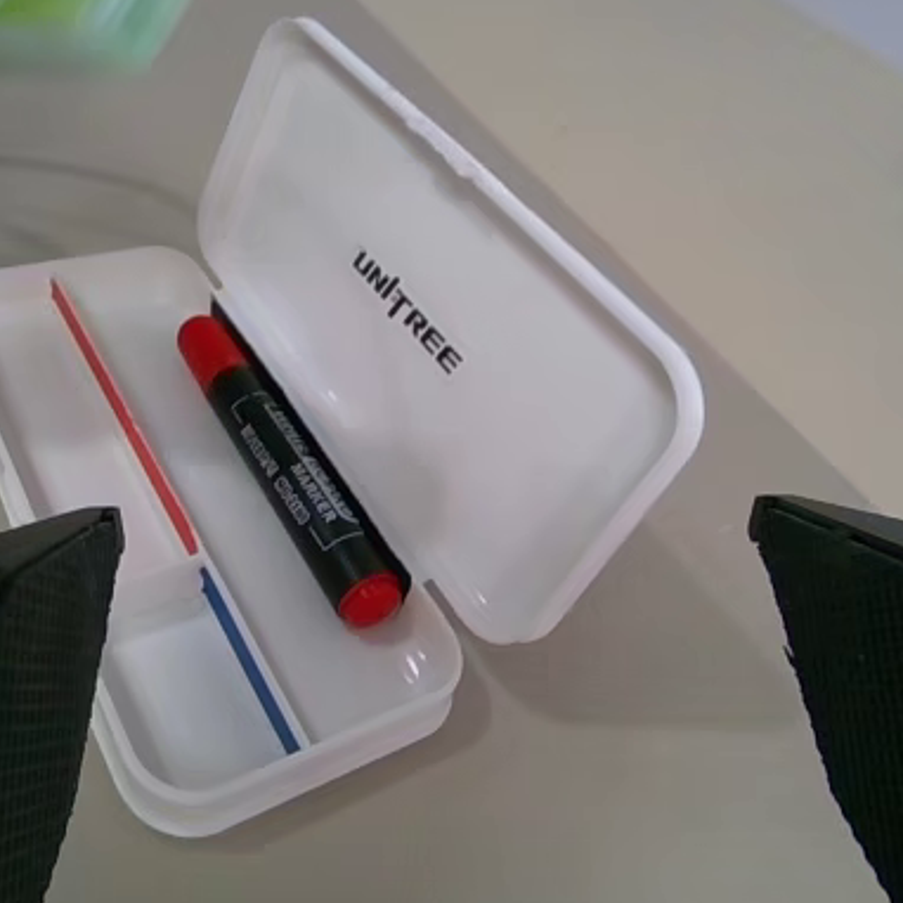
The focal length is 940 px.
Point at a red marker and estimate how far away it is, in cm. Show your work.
Position in the image: (291, 469)
Opposite edges: (263, 488), (318, 450)
Size in the image = sqrt((318 - 263)^2 + (488 - 450)^2) = 67 px
Actual size ≈ 1.9 cm
Depth = focal length * actual size / size in the image = 940 * 1.9 / 67 = 26.7 cm
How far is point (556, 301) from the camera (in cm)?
22.5
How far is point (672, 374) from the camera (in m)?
0.198
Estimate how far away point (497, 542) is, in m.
0.244
